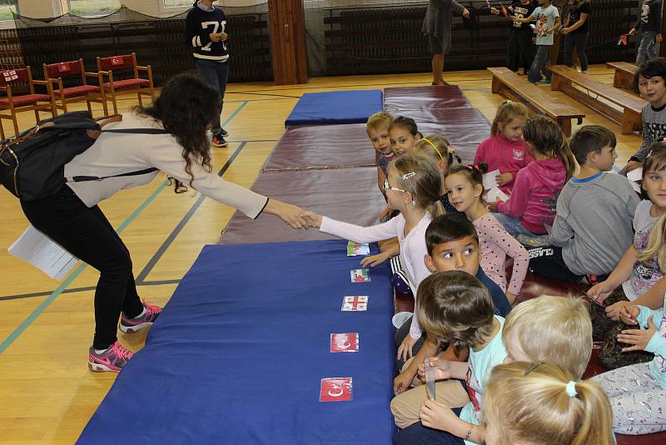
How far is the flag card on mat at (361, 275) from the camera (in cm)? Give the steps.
Opposite edges: (350, 278), (370, 278)
Actual span ≈ 11.6 cm
Span in the image = 370 - 350 = 20 px
Focal length ≈ 610 px
Depth = focal length · actual span / span in the image = 610 · 11.6 / 20 = 353.8 cm
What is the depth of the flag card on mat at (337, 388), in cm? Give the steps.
Opposite edges: (320, 390), (352, 390)
Actual span ≈ 13.8 cm
Span in the image = 352 - 320 = 32 px
Depth = focal length · actual span / span in the image = 610 · 13.8 / 32 = 263.1 cm
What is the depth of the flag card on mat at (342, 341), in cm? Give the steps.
Opposite edges: (330, 342), (358, 342)
Actual span ≈ 13.8 cm
Span in the image = 358 - 330 = 28 px
Depth = focal length · actual span / span in the image = 610 · 13.8 / 28 = 300.6 cm
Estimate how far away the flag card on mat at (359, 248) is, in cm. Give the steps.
Opposite edges: (346, 249), (369, 249)
Actual span ≈ 14.8 cm
Span in the image = 369 - 346 = 23 px
Depth = focal length · actual span / span in the image = 610 · 14.8 / 23 = 392.5 cm
